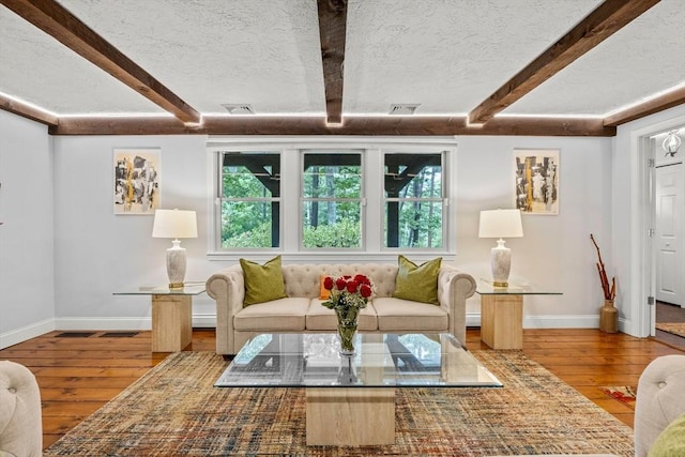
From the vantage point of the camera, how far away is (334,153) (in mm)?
4883

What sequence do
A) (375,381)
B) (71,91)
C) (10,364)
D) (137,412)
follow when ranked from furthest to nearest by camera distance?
(71,91)
(137,412)
(375,381)
(10,364)

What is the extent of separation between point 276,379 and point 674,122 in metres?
4.32

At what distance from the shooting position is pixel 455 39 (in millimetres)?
2738

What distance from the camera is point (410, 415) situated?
2.60 m

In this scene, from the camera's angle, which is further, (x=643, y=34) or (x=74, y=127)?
(x=74, y=127)

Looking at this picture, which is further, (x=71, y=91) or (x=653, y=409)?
(x=71, y=91)

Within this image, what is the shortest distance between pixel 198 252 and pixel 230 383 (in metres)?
2.92

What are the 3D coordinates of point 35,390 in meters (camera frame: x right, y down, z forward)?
(-0.91, 0.48, 1.23)

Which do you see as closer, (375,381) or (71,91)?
(375,381)

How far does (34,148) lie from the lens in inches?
175

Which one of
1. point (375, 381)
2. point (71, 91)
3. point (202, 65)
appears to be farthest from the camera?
point (71, 91)

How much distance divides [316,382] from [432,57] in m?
2.37

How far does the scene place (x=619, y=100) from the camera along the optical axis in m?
4.11

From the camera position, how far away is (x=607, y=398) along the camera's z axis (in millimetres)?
2863

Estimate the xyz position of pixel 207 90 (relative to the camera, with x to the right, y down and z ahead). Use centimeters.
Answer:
(-124, -126, 378)

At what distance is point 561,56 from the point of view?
2752mm

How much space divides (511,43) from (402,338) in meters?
2.16

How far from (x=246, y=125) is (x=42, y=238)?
101 inches

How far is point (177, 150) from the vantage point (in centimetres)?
475

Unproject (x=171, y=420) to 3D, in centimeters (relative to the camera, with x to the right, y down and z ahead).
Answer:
(-106, 118, 256)

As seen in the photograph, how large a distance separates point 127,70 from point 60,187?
2.46m

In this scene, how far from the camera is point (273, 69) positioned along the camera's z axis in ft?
10.7
